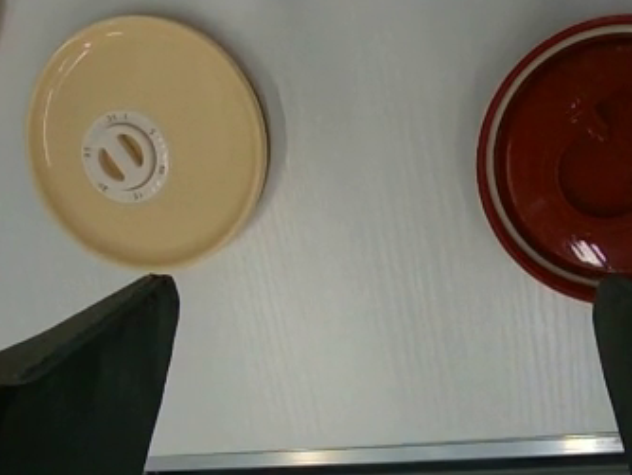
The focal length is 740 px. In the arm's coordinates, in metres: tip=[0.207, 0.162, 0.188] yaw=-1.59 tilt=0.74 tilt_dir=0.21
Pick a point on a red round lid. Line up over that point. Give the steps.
Red round lid: pixel (631, 144)
Spot straight below the gripper: (470, 181)
Gap right in the image: about 0.066 m
Gap up in the image: about 0.017 m
Image right, in the arm's axes = (cos(yaw), sin(yaw)) = (cos(-1.59), sin(-1.59)) = (-0.019, -1.000)
Image up, in the arm's axes = (-sin(yaw), cos(yaw)) = (1.000, -0.019)
Move = gap right * image right + gap up * image up = 0.066 * (-0.019, -1.000) + 0.017 * (1.000, -0.019) = (0.016, -0.066) m
Target = tip + move = (0.207, 0.162) + (0.016, -0.066) = (0.223, 0.096) m
Distance to move = sqrt(0.016^2 + (-0.066)^2) = 0.068 m
Already lined up (within 0.02 m)? 0.068 >= 0.02, so no
